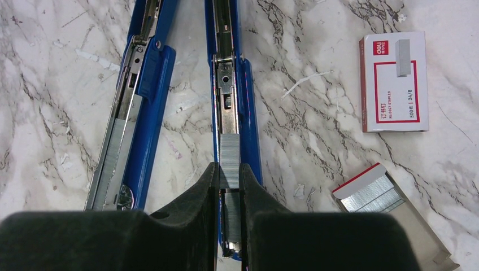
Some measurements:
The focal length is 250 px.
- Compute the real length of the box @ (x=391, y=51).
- Approximately 6.7 centimeters.
